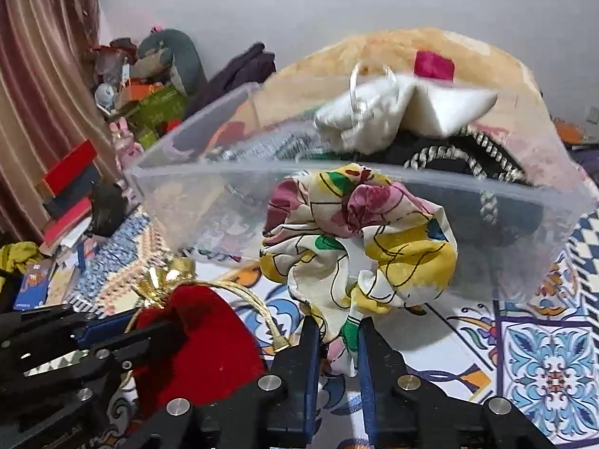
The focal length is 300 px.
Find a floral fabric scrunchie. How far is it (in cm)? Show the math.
Position in the image: (314, 211)
Opposite edges: (284, 180), (404, 306)
Apparent span = √((404 − 284)² + (306 − 180)²) = 174 px
True span ≈ 6.6 cm
Distance = focal length × true span / apparent span = 300 × 6.6 / 174 = 11.4 cm
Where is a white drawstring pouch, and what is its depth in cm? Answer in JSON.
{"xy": [365, 120], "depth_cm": 11.7}
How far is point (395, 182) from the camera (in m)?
0.101
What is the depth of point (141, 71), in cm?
121.6
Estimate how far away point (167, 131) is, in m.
1.004
